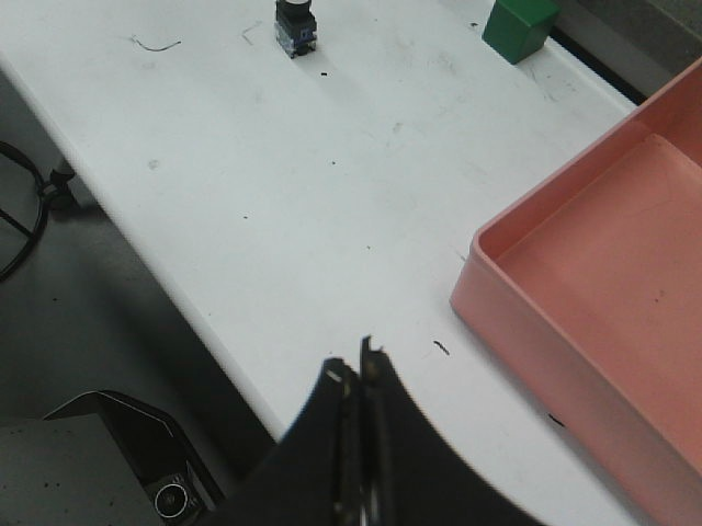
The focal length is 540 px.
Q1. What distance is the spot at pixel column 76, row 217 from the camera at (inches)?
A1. I'd say 48.2 in.

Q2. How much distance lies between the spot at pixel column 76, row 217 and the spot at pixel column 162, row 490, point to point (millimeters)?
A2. 651 mm or so.

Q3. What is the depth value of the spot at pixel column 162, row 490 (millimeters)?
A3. Roughly 893 mm from the viewpoint.

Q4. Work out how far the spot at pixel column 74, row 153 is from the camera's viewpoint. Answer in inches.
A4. It's about 18.2 in away.

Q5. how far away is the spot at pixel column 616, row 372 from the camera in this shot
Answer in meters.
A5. 0.421 m.

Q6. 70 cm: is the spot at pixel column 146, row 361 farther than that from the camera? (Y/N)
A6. Y

